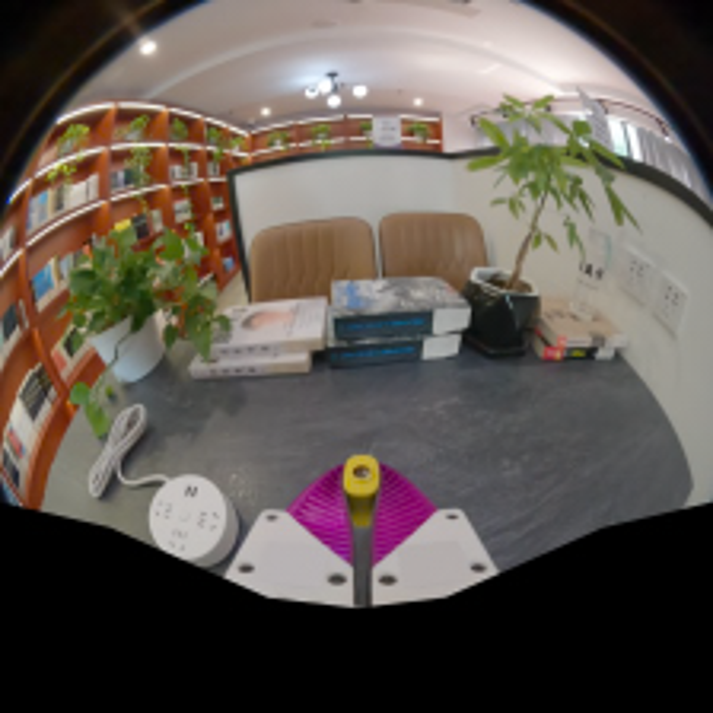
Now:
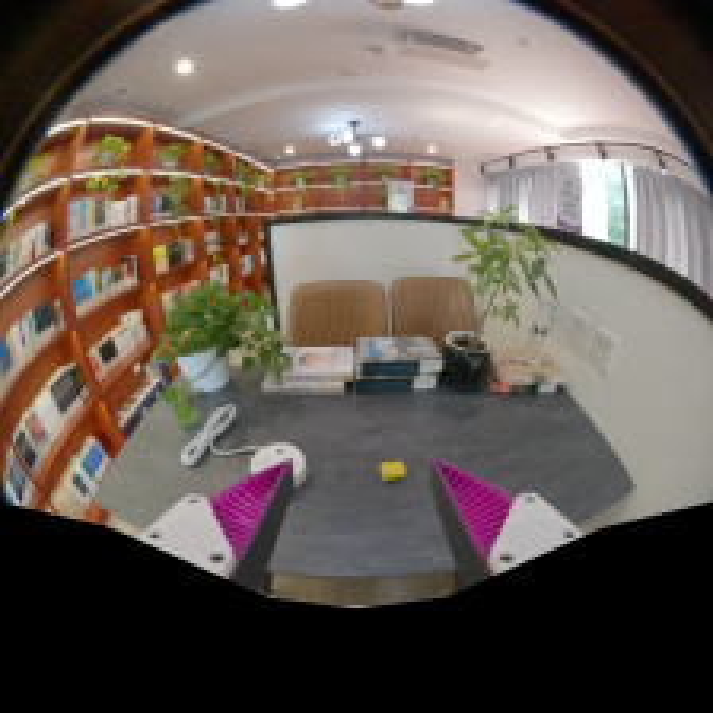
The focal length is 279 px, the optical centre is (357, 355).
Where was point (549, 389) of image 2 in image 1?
[606, 356]
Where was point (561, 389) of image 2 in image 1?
[618, 356]
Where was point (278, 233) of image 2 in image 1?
[243, 181]
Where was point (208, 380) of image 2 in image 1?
[127, 365]
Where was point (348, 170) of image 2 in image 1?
[329, 127]
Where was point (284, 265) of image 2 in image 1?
[252, 215]
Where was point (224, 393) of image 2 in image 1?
[150, 380]
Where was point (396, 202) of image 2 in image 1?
[381, 138]
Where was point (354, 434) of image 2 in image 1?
[325, 450]
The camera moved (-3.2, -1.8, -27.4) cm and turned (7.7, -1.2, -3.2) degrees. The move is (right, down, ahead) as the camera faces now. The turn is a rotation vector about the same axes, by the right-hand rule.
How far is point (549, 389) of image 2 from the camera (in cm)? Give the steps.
Match in image 1: (606, 356)
Lens distortion: too large to triangulate
Depth ≈ 63.5 cm
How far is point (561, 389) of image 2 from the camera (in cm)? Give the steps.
Match in image 1: (618, 356)
Lens distortion: too large to triangulate
Depth ≈ 64.2 cm
